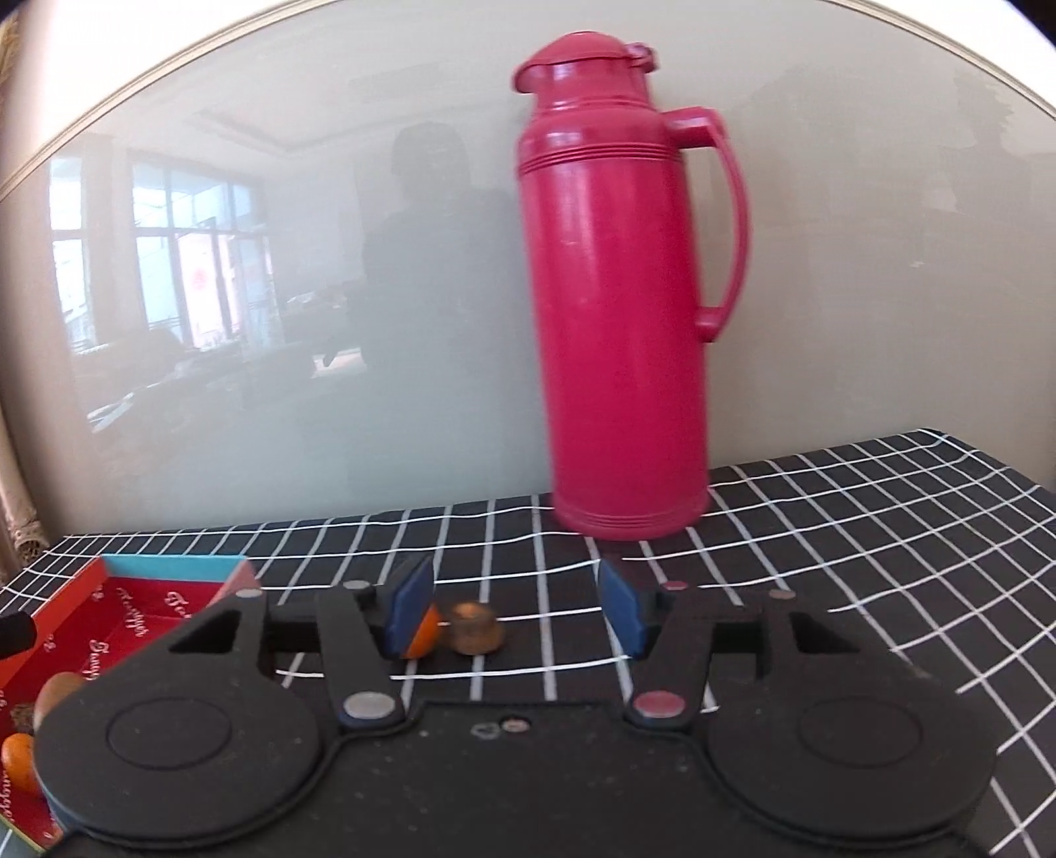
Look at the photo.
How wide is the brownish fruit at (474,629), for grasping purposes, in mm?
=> around 32 mm
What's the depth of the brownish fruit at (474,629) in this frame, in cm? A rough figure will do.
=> around 26 cm
